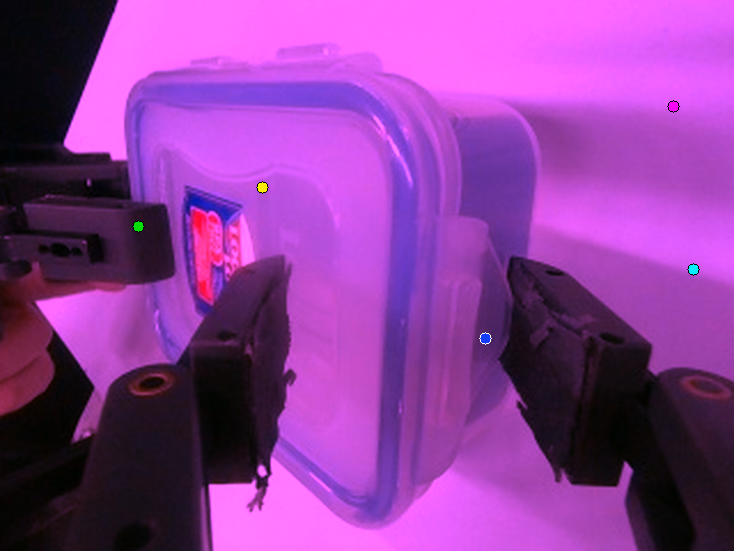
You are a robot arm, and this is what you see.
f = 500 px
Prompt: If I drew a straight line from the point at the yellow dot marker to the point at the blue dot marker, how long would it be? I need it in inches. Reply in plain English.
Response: Close to 2.1 inches.

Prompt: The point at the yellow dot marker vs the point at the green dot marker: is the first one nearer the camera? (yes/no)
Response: Yes

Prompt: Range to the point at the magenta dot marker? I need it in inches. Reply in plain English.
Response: About 5.0 inches from the camera.

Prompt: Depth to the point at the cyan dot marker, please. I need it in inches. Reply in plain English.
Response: Somewhere near 4.6 inches.

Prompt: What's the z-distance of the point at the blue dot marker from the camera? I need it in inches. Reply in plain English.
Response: It's about 3.8 inches away.

